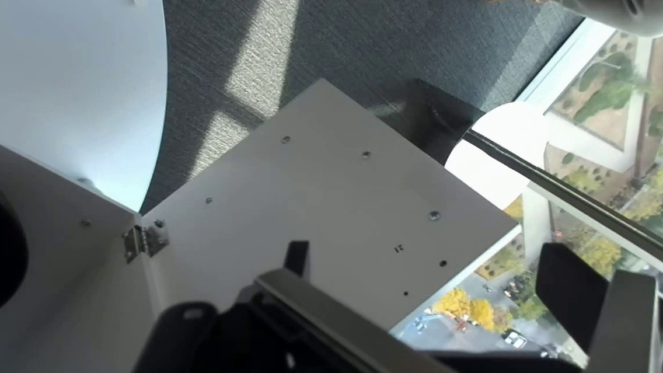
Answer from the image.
Which one is closer up, pixel (313, 66) or pixel (540, 77)?
Answer:
pixel (313, 66)
Quick one: pixel (48, 69) nearer the lens than pixel (630, 79)?
Answer:
yes
Calculate the distance from pixel (630, 79) to pixel (48, 69). I need it in meters. Round it. Digits only.
Answer:
2.3
What distance separates pixel (590, 119) from pixel (540, 77) (meters)? Round it. Digits only.
Answer:
0.5
Taking depth into account, what's the distance between pixel (611, 55) and pixel (281, 37) (meters)? Round it. Digits only.
Answer:
1.7
